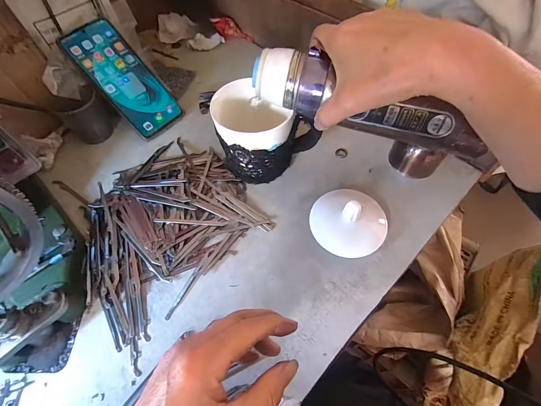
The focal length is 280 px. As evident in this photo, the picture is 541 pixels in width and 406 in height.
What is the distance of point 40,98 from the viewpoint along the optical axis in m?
0.386

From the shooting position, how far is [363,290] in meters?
0.295

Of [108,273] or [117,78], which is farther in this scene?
[117,78]

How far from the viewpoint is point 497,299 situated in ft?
1.543

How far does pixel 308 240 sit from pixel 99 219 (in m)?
0.254

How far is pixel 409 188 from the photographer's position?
0.366 metres

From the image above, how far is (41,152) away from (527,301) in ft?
2.480

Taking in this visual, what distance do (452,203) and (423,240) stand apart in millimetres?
68

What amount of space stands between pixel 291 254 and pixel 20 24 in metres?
0.440

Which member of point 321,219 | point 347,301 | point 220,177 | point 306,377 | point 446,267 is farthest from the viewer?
point 446,267

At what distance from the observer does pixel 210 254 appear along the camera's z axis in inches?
12.68

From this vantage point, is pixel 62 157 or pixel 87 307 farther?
pixel 62 157

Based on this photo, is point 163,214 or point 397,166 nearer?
point 163,214

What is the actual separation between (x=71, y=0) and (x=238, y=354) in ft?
1.590

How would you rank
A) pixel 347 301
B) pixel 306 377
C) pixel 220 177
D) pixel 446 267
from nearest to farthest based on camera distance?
pixel 306 377
pixel 347 301
pixel 220 177
pixel 446 267

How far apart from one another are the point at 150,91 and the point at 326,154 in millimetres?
274

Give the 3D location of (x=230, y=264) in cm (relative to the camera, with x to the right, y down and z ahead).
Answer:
(-4.5, 6.9, 31.8)

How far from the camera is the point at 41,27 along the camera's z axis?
14.90 inches

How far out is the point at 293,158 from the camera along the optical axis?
1.278 feet

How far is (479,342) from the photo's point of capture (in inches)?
17.45

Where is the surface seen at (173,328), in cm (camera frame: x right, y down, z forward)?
(-9.6, 12.5, 28.5)

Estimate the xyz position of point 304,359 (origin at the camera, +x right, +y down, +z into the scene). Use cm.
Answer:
(3.3, 14.8, 26.7)

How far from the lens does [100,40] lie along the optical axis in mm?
403
